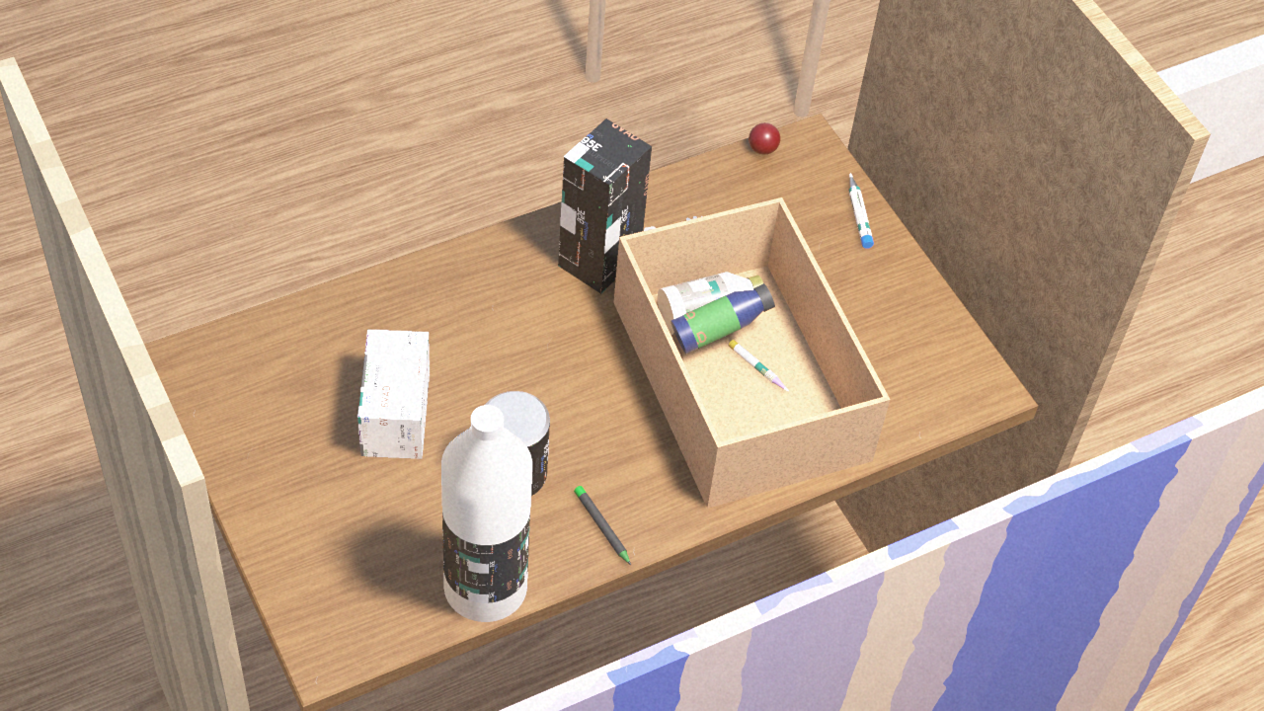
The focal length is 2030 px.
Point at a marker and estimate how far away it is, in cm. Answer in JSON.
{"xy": [860, 213], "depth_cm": 247.7}
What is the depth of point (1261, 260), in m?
3.503
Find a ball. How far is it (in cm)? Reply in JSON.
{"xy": [764, 138], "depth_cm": 251.3}
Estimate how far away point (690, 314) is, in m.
2.302
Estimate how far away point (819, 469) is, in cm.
224.8
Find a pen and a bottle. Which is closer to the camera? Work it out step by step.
Pen: pixel (755, 363), depth ≈ 233.4 cm
Bottle: pixel (486, 518), depth ≈ 196.3 cm
Depths: 196.3 < 233.4
Answer: bottle
